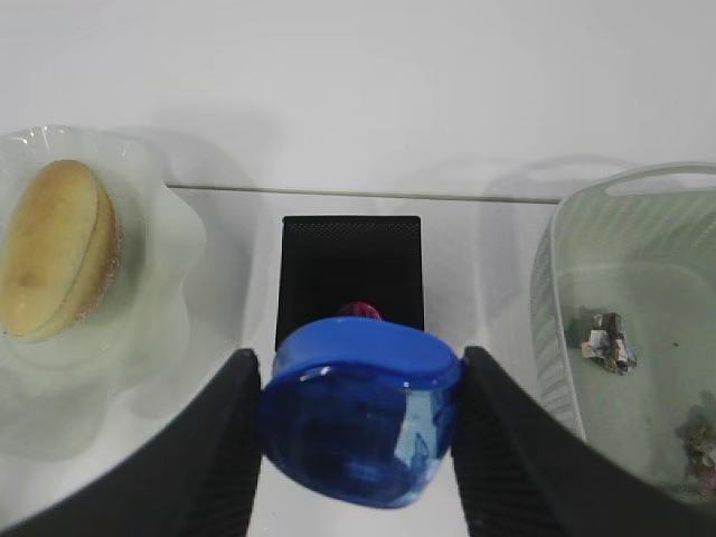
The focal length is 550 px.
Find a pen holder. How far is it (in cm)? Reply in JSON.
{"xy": [348, 274], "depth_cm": 28.3}
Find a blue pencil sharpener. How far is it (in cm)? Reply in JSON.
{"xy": [360, 408], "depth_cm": 10.8}
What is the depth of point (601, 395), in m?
0.343
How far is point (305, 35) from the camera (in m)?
0.471
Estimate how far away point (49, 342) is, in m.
0.373
